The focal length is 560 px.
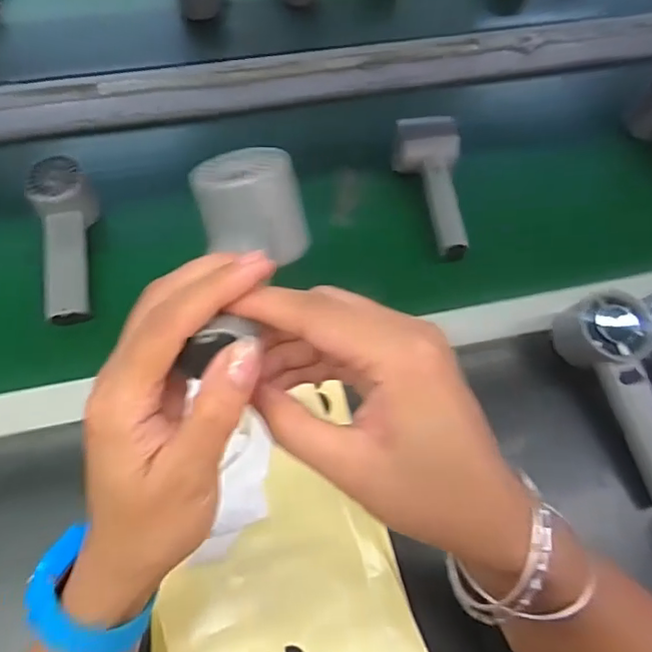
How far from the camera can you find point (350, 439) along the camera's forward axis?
21.0cm

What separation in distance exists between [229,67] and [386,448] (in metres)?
0.57

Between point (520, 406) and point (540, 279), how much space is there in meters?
0.16

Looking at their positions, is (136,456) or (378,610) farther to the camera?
(378,610)

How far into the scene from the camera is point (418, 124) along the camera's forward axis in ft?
1.80

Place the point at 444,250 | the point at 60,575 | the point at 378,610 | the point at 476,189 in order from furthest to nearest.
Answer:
the point at 476,189 > the point at 444,250 > the point at 378,610 > the point at 60,575

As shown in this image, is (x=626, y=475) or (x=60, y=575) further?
(x=626, y=475)

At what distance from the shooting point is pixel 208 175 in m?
0.29

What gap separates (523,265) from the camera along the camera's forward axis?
1.945 feet

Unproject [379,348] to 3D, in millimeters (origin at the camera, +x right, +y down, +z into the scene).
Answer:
(18, 6, 203)

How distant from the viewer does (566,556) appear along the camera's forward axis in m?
0.29

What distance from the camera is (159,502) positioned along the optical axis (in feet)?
0.67

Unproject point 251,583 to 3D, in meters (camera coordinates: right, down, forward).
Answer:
(-0.051, 0.167, 0.390)

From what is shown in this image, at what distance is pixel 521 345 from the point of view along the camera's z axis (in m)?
0.49

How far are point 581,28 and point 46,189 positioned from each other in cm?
68.3

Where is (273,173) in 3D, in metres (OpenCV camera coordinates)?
(-0.029, -0.084, 0.294)

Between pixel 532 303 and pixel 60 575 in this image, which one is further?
pixel 532 303

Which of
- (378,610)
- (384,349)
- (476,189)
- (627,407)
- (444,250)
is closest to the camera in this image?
(384,349)

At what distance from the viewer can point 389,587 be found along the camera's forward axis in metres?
0.39

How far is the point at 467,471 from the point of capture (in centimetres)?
20.7

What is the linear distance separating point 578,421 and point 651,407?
5.3 centimetres

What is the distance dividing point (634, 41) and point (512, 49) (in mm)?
171

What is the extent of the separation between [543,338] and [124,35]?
2.151 ft
